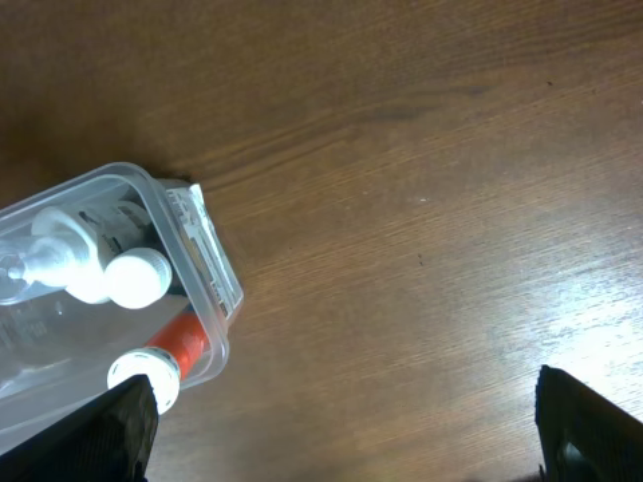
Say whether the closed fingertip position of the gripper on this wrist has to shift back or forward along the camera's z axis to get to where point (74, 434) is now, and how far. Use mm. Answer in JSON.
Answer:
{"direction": "back", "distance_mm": 27}

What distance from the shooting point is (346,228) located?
1.079 ft

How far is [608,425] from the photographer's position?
0.231ft

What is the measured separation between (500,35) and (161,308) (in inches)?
12.82

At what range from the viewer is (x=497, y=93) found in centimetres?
30.3

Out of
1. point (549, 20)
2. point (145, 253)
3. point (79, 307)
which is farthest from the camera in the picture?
point (79, 307)

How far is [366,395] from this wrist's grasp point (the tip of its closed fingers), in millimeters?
276

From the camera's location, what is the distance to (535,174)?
0.312m

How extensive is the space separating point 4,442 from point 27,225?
0.263m

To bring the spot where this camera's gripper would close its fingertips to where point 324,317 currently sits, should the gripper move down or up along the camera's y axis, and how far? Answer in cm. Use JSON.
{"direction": "down", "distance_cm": 2.6}

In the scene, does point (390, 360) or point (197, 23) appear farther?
point (390, 360)

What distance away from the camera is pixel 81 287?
0.237m

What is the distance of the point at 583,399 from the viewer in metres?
0.078

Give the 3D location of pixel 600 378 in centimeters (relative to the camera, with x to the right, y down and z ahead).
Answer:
(22.0, 10.8, 33.6)

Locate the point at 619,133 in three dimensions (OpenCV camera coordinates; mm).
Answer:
(211, -76, 302)

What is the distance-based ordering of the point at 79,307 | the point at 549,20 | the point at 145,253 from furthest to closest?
the point at 79,307, the point at 549,20, the point at 145,253

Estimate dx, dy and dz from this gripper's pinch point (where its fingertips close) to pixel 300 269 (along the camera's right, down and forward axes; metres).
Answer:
(-0.017, -0.012, 0.242)

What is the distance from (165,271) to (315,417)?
19.4 cm

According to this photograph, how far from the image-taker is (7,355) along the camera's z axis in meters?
0.371

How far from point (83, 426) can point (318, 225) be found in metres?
0.266

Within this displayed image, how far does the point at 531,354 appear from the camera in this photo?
13.23 inches

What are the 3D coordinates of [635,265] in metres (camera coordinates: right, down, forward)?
(0.234, 0.019, 0.318)

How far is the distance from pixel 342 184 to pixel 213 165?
98 mm

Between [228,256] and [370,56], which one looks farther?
[228,256]

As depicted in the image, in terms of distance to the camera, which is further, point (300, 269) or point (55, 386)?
point (55, 386)

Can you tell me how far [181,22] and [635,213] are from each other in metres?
0.357

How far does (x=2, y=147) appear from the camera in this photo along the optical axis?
0.338 m
